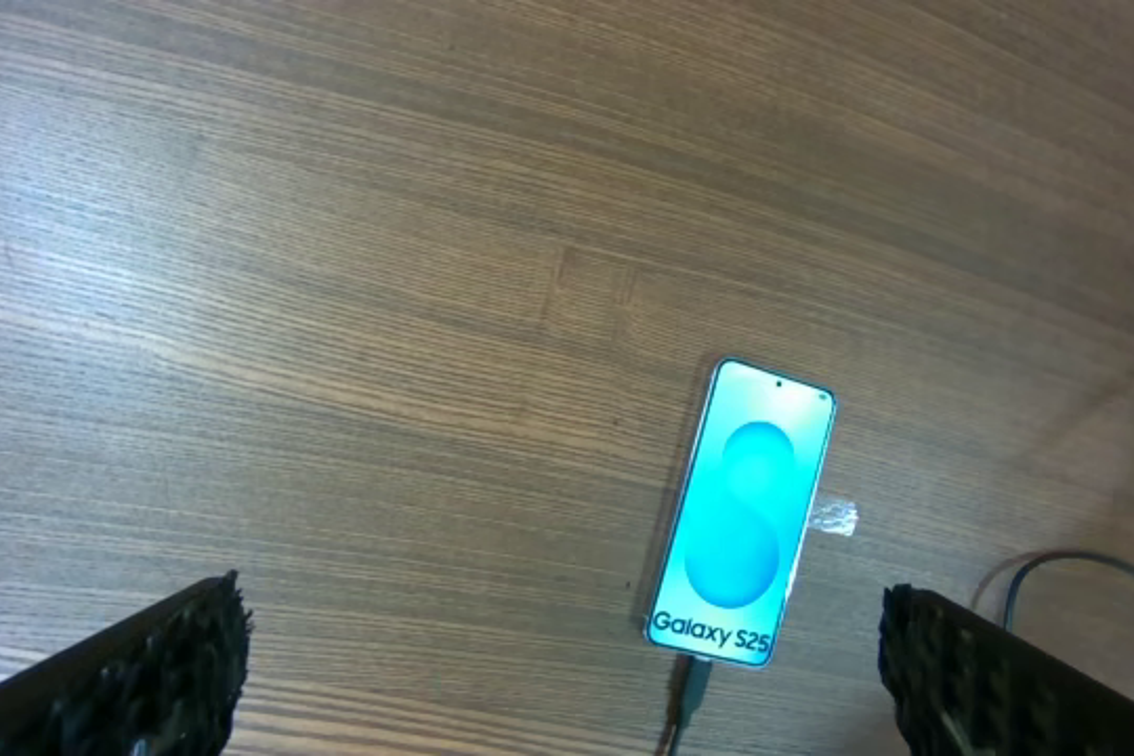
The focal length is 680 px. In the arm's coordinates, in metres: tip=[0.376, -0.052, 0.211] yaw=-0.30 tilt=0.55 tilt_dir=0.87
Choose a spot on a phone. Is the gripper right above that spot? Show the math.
Phone: pixel (765, 427)
Where the gripper would land: (459, 471)
Offset right in the picture ≈ 0.153 m
Offset up in the picture ≈ 0.021 m
Picture right, in the arm's axes = (cos(yaw), sin(yaw)) = (cos(-0.30), sin(-0.30)) = (0.955, -0.296)
Picture up, in the arm's axes = (-sin(yaw), cos(yaw)) = (0.296, 0.955)
Move = offset right × picture right + offset up × picture up = 0.153 × (0.955, -0.296) + 0.021 × (0.296, 0.955) = (0.152, -0.025) m
New position = tip + move = (0.376, -0.052) + (0.152, -0.025) = (0.528, -0.077) m
Distance to move = √(0.152² + (-0.025)²) = 0.154 m
Lined up (within 0.02 m)? 0.154 ≥ 0.02, so no
